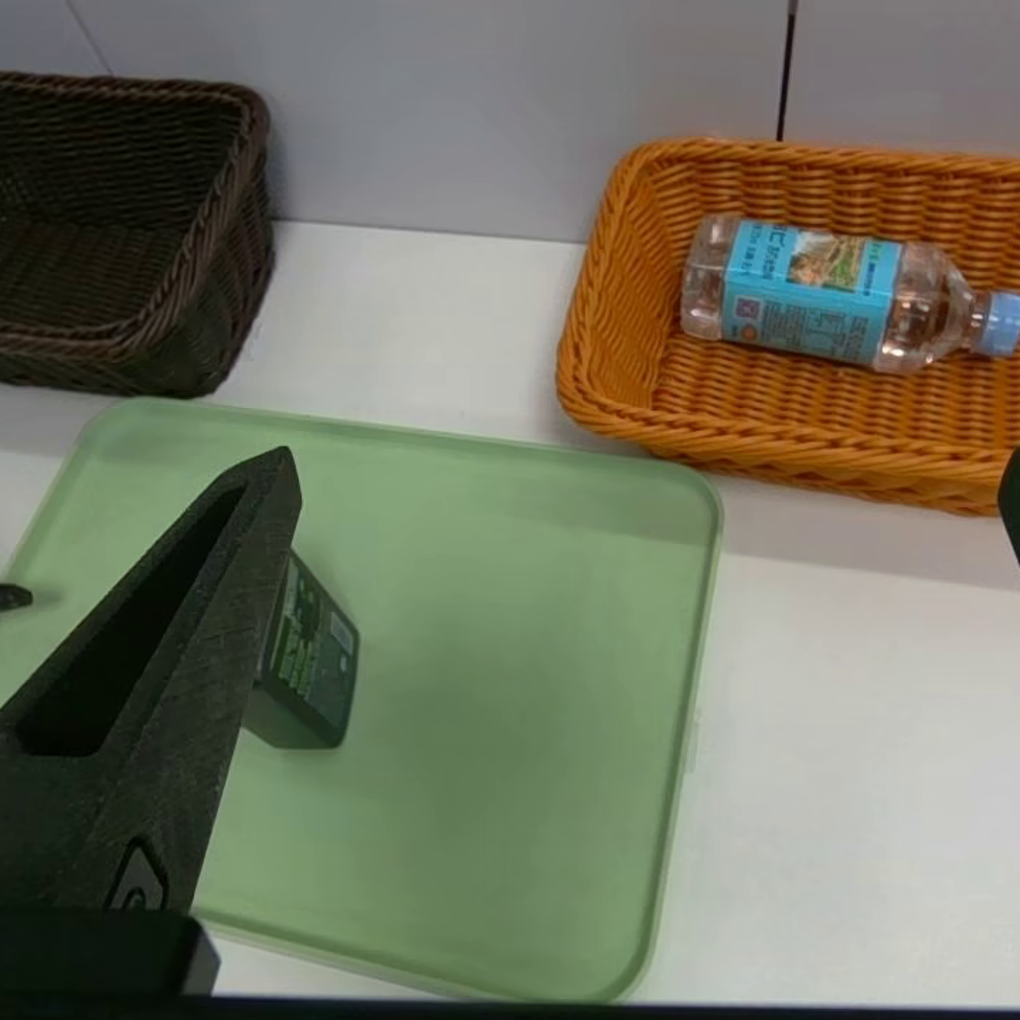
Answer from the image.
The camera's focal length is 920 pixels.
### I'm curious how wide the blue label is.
Approx. 8.4 cm.

